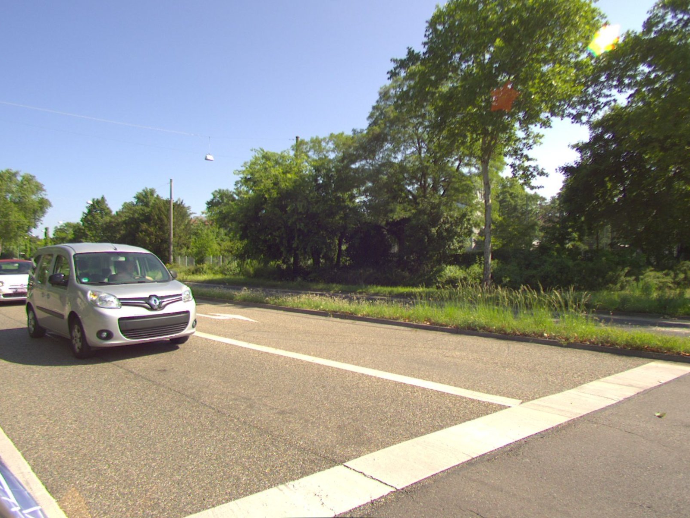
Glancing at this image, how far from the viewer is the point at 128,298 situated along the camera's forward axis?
670cm

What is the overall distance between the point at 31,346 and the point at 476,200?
2171 centimetres

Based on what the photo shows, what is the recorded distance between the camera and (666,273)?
69.0ft

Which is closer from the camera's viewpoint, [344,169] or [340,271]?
[344,169]

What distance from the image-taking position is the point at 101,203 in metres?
77.4

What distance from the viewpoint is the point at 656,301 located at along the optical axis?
13978mm

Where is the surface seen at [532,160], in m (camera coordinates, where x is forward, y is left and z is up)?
(19.48, -8.43, 4.29)

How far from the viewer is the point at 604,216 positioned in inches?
943

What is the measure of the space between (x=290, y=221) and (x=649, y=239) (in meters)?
20.6

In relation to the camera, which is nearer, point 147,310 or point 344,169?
point 147,310

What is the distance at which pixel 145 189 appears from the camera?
61127 millimetres

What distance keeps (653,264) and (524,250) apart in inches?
259

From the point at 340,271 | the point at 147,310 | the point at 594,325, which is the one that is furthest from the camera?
the point at 340,271

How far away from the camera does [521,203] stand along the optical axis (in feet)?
220

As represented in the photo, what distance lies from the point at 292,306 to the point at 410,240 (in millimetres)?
14158

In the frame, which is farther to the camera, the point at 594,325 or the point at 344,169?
the point at 344,169

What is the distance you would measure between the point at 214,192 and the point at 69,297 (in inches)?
2526

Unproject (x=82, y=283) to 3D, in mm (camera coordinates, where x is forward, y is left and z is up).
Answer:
(7731, 4763, -437)

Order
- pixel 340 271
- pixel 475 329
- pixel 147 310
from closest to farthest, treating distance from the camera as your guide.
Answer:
pixel 147 310, pixel 475 329, pixel 340 271

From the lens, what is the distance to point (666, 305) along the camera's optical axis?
43.8 feet

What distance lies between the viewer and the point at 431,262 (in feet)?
91.6

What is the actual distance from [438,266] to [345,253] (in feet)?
23.7

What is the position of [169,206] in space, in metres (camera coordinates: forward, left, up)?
(55.78, 22.91, 6.68)
